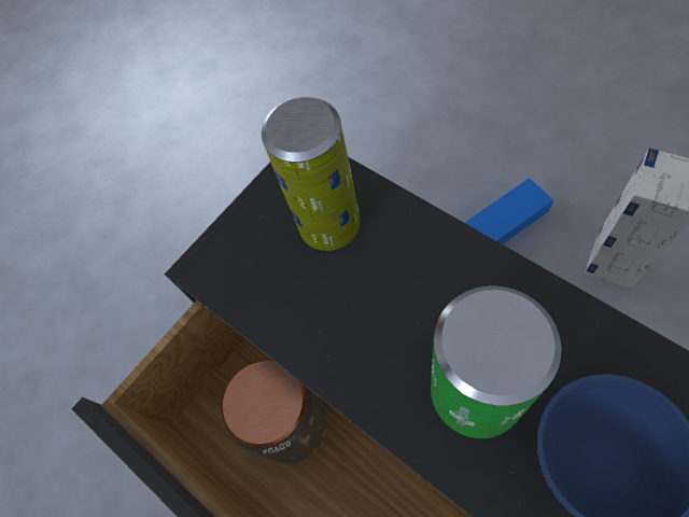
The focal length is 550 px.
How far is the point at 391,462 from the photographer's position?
0.535 meters

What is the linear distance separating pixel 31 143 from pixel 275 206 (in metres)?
0.759

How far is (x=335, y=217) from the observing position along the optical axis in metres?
0.416

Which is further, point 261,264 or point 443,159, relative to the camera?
point 443,159

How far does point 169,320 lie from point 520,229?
1.770ft

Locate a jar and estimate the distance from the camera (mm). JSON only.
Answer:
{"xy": [273, 413], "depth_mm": 461}

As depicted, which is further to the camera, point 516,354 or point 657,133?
point 657,133

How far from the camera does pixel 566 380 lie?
1.295ft

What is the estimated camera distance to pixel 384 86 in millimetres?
974

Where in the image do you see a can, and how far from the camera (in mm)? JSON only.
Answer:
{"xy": [491, 360], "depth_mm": 286}

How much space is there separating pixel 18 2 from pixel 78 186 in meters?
0.564

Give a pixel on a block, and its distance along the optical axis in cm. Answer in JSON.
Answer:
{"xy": [512, 212], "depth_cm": 79.9}

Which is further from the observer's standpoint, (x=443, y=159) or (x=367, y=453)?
(x=443, y=159)

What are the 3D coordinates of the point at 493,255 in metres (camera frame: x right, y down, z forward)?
(0.120, -0.002, 0.444)

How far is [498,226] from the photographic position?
0.792 metres

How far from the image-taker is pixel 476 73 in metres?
0.961

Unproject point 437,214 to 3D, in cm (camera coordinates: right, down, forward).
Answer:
(7.9, -3.7, 46.7)

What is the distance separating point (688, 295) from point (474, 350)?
23.80 inches

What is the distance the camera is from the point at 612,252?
704 millimetres

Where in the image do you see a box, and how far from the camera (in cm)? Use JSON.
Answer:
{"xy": [643, 220], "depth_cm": 62.4}

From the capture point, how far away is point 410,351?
1.372 ft
